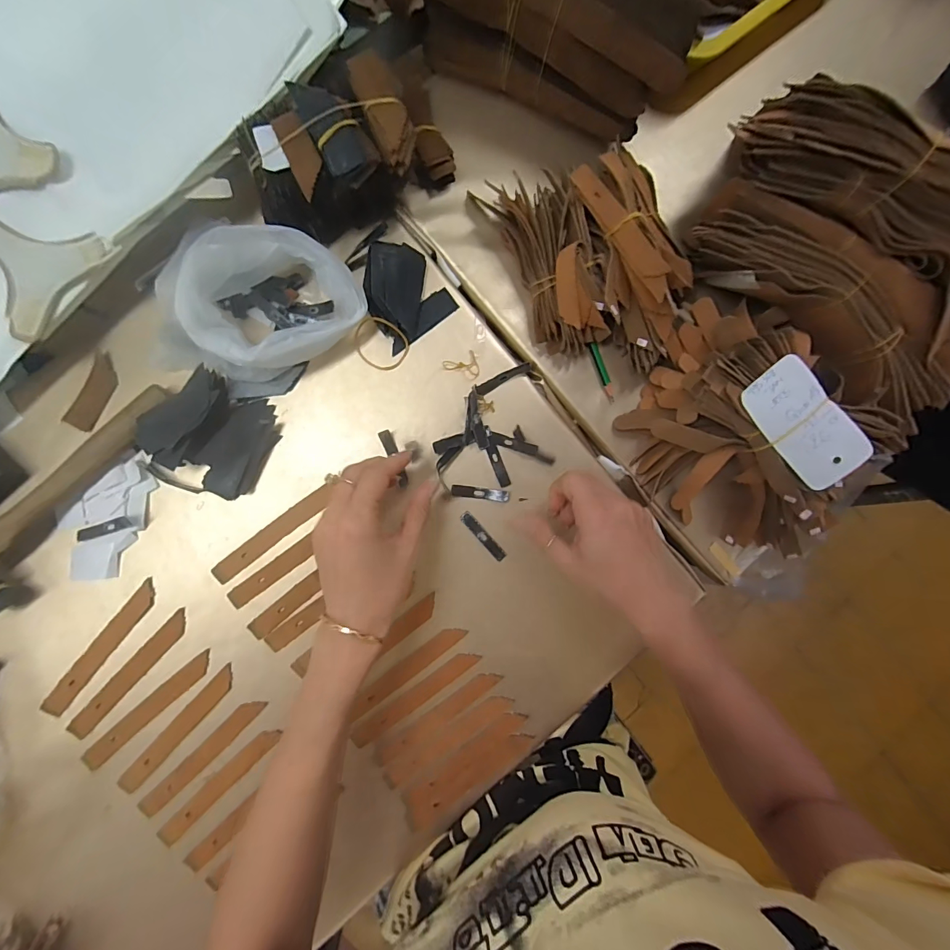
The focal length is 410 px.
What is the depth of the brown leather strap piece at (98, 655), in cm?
34.2
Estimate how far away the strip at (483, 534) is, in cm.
37.0
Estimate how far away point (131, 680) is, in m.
0.341
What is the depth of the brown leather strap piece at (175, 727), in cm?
34.0
